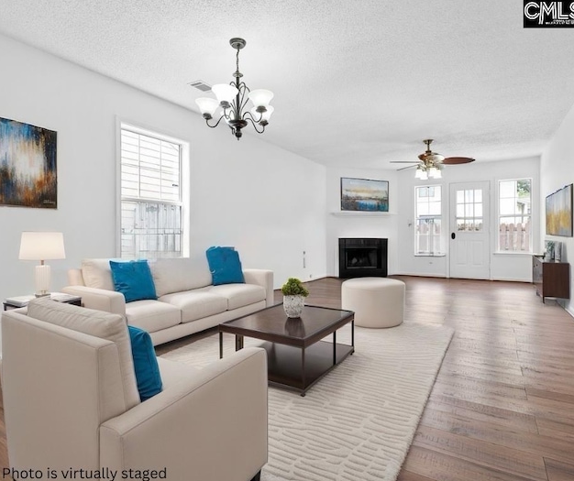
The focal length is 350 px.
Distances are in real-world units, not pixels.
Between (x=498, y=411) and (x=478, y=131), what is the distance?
15.8 feet

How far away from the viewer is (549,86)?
155 inches

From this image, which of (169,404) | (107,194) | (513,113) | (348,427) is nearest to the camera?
(169,404)

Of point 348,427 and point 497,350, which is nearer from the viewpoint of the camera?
point 348,427

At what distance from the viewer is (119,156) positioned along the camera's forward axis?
3966mm

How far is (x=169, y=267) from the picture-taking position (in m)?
3.94

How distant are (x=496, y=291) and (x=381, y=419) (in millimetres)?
5508

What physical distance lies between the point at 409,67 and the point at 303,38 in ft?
3.94

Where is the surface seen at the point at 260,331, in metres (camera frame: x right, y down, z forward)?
(-0.19, 0.66, 2.54)

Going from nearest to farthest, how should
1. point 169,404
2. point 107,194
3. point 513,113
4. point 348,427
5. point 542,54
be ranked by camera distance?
1. point 169,404
2. point 348,427
3. point 542,54
4. point 107,194
5. point 513,113

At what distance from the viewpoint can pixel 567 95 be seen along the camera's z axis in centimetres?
419

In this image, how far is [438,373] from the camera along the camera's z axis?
2749mm

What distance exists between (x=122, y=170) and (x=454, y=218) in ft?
24.2

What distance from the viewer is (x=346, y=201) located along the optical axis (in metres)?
8.68

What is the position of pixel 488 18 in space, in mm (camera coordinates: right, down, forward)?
(1559, -1718, 2698)

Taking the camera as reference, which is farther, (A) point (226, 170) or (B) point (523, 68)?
(A) point (226, 170)

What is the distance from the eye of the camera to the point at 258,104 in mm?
2956

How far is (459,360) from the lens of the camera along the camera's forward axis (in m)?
3.01

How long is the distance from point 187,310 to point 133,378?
231cm

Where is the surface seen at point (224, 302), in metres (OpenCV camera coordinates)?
(-0.68, 0.68, 3.80)

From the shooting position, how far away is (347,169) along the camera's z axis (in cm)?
870

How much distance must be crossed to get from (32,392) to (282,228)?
566 cm

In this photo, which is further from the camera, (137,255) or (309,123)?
(309,123)
